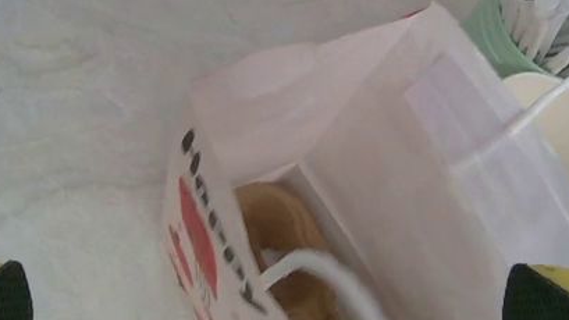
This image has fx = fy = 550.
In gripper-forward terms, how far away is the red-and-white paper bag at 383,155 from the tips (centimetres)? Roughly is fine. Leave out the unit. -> 18
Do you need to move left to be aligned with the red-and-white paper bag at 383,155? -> no
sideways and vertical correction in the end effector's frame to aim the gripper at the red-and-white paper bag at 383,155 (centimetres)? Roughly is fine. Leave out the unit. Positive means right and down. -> (6, 9)
